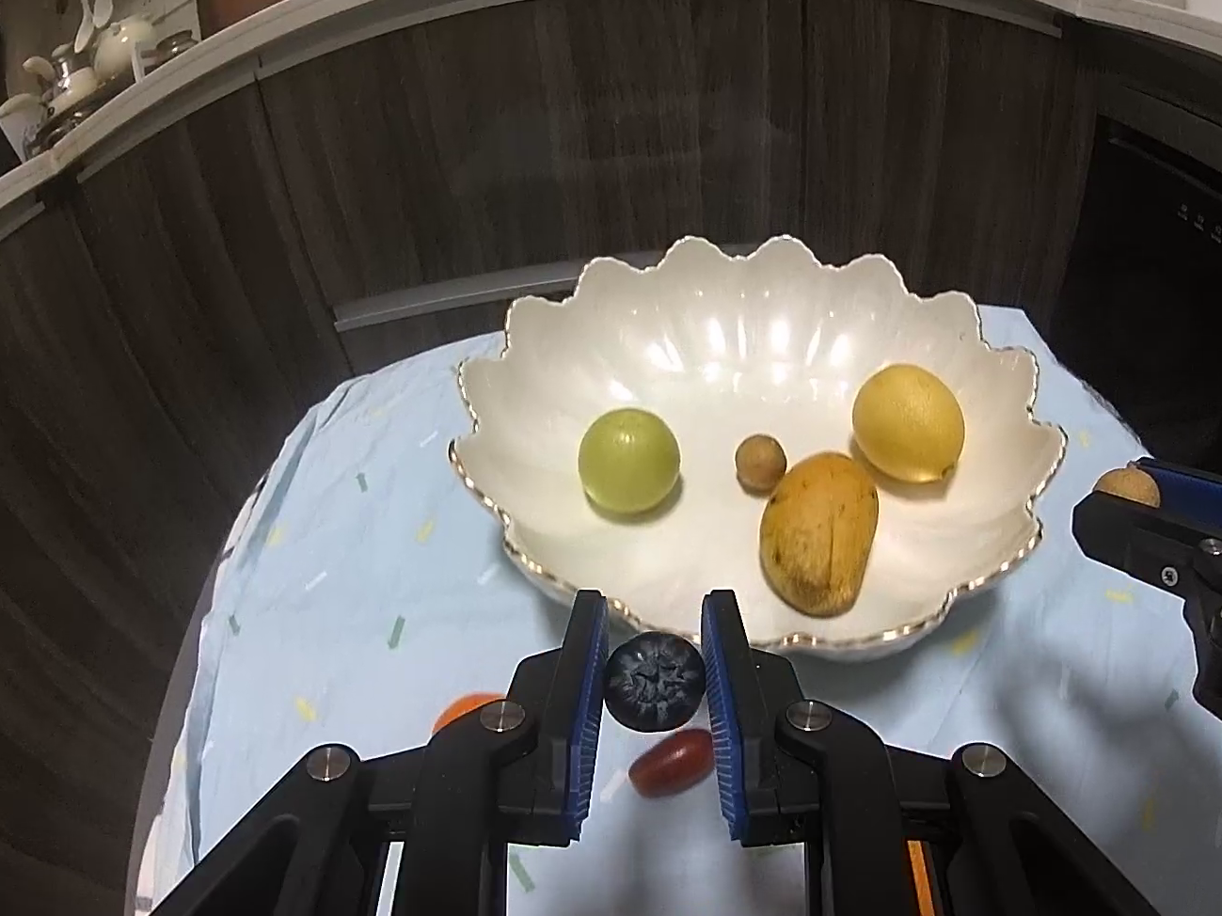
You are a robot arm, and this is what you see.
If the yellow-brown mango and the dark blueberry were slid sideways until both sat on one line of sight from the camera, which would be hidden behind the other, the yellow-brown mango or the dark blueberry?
the yellow-brown mango

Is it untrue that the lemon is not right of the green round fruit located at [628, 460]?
yes

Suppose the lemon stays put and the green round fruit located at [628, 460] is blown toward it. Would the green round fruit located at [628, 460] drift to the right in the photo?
yes

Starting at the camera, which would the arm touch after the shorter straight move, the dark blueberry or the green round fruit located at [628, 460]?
the dark blueberry

